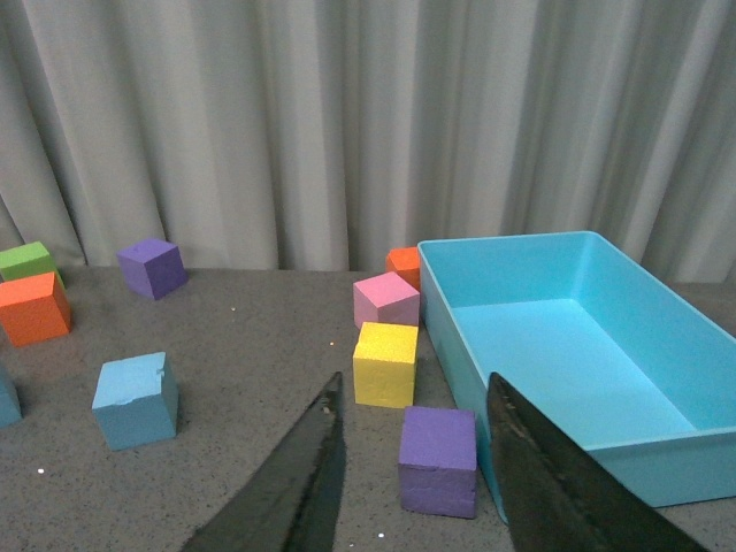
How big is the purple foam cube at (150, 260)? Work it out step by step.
Real span ≈ 8.4 cm
Endpoints: (142, 240), (164, 295)
Span in the image = √((164 - 142)² + (295 - 240)²) = 59 px
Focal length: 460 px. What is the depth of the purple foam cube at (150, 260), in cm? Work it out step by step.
Distance from the camera = focal length · real span / span in the image = 460 · 8.4 / 59 = 65.5 cm
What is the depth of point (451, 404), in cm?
46.7
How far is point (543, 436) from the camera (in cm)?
7.7
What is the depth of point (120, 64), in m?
0.57
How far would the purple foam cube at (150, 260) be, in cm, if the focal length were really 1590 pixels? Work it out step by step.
Distance from the camera = focal length · real span / span in the image = 1590 · 8.4 / 59 = 226.4 cm
